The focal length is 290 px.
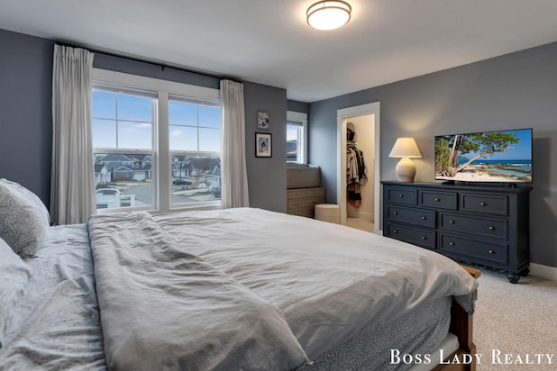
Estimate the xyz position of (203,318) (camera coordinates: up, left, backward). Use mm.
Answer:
(-349, 198, -767)

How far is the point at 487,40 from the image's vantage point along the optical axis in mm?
2834

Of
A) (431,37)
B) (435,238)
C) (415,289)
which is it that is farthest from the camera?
(435,238)

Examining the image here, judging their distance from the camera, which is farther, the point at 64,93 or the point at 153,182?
the point at 153,182

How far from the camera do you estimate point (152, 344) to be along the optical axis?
0.66 metres

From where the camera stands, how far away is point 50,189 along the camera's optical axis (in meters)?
2.90

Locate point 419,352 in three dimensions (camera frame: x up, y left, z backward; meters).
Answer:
(-0.68, -0.57, -1.18)

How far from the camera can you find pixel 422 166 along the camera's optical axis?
158 inches

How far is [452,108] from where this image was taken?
3659 millimetres

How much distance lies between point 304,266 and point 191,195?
3009 millimetres

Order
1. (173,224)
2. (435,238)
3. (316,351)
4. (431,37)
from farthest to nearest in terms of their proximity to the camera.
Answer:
(435,238)
(431,37)
(173,224)
(316,351)

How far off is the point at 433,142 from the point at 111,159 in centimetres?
406

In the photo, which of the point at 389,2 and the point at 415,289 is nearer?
the point at 415,289

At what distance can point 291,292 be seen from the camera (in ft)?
3.16

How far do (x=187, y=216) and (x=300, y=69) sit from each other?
2.44 meters

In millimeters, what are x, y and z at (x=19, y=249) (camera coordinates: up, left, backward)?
(-291, 1171, -1324)

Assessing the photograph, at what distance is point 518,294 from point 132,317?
3.19 metres

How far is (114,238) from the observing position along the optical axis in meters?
1.54

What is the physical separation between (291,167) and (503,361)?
3.97m

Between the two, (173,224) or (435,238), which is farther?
(435,238)

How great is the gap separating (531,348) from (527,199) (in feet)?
5.94

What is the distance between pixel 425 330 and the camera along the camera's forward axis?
1.22 metres

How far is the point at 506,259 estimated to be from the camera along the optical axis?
9.42 ft
